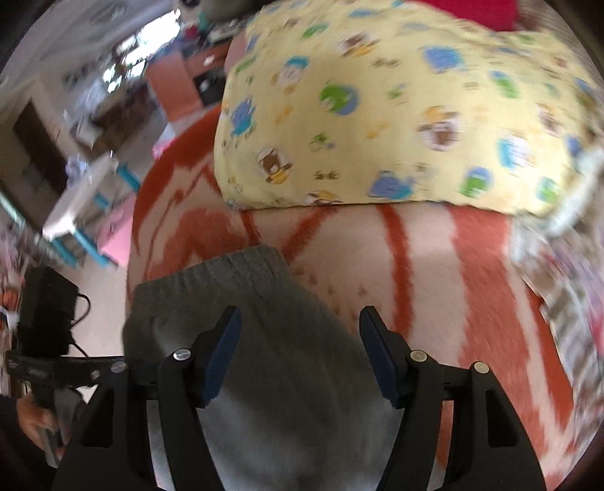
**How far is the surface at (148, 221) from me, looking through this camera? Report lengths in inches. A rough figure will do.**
Roughly 12in.

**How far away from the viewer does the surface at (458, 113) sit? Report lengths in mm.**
About 104mm from the camera.

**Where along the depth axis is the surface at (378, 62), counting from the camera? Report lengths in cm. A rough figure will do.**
The depth is 11cm.

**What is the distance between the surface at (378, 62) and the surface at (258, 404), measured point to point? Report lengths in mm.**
Roughly 242mm.

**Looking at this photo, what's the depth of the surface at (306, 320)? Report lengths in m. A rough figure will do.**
The surface at (306, 320) sits about 0.16m away.

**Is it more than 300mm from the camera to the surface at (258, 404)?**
No

